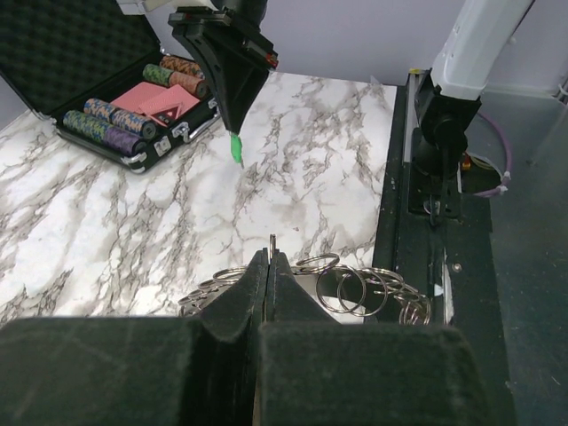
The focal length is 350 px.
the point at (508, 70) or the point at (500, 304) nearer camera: point at (500, 304)
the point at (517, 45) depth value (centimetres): 65
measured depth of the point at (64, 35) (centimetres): 62
